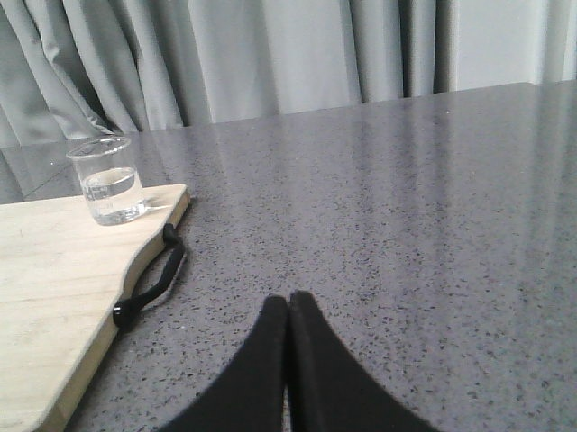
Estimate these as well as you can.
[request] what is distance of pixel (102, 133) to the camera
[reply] Pixel (102, 133) sits about 74.2 centimetres away.
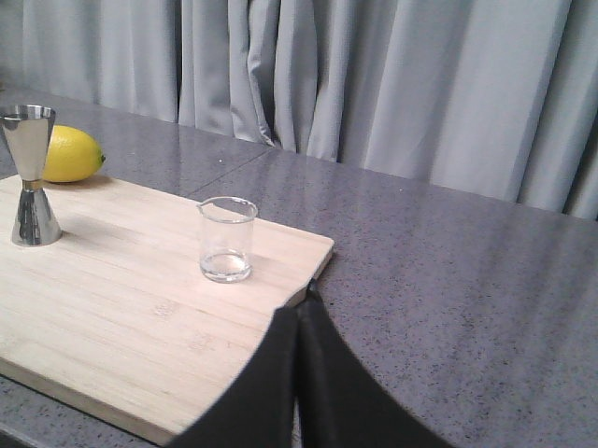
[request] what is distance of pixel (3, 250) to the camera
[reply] Pixel (3, 250) sits about 39.0 centimetres away.
